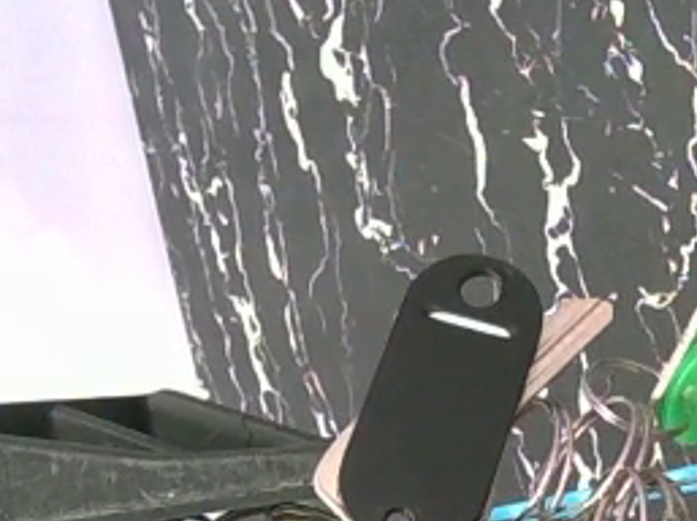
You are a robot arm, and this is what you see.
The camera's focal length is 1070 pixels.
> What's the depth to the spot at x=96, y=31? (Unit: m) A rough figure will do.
0.79 m.
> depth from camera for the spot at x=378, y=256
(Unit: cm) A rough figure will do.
53 cm.
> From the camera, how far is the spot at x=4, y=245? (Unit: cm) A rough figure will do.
73 cm.
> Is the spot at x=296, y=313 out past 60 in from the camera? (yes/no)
No.
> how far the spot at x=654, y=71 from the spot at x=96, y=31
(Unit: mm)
512 mm.
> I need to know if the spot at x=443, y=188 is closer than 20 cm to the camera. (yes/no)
No.
